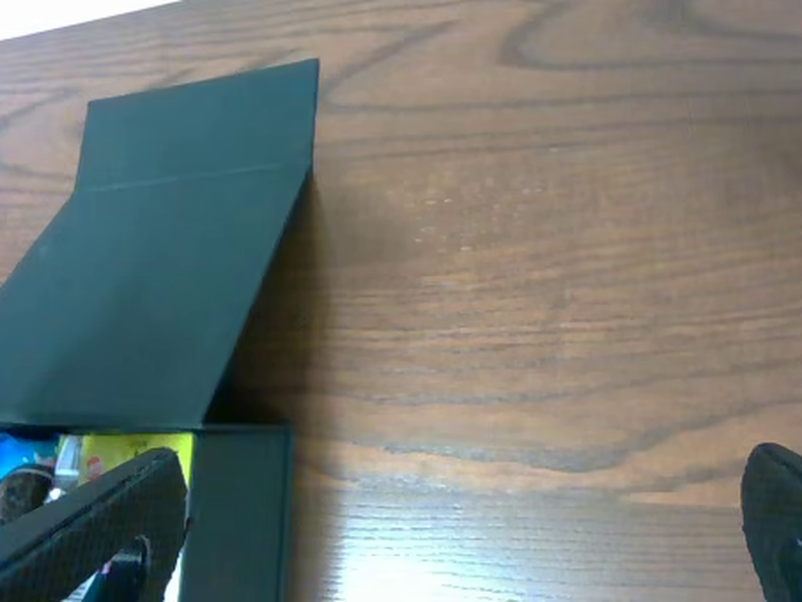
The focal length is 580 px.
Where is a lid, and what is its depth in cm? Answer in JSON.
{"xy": [96, 344], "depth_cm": 31.5}
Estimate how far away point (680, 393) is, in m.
0.283
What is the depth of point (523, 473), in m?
0.295
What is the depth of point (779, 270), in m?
0.283
